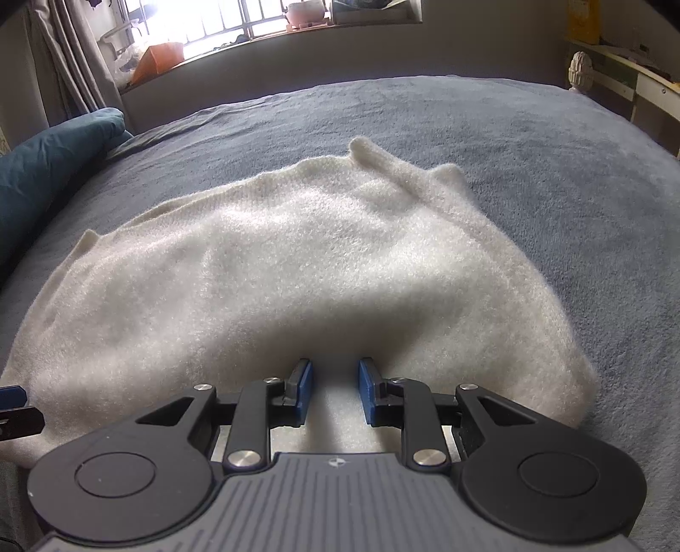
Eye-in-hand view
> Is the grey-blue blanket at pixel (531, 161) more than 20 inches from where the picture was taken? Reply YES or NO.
NO
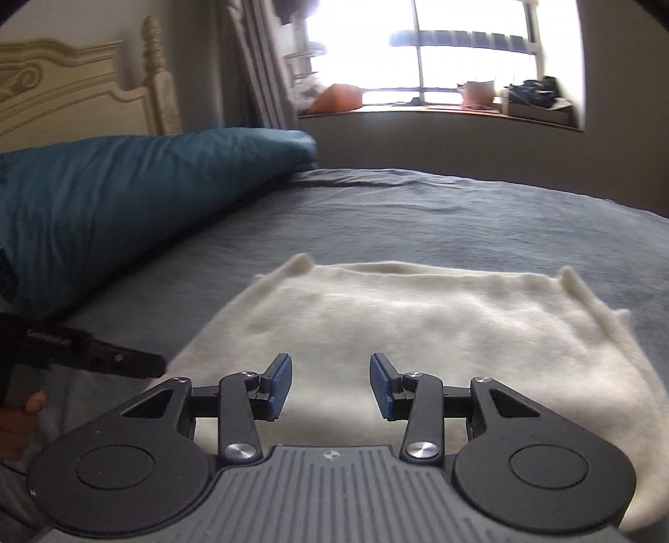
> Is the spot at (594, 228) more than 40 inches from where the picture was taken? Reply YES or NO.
NO
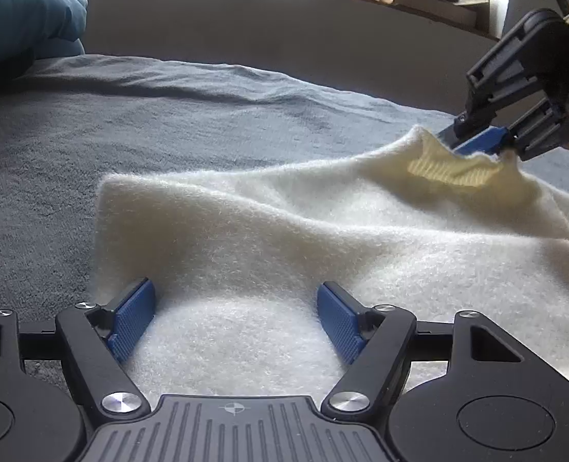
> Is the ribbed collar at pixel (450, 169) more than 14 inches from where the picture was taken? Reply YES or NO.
NO
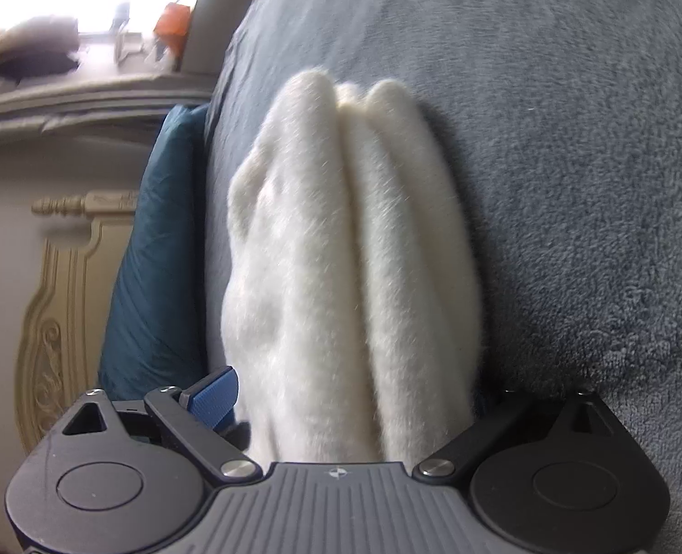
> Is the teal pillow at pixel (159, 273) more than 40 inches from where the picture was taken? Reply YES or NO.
NO
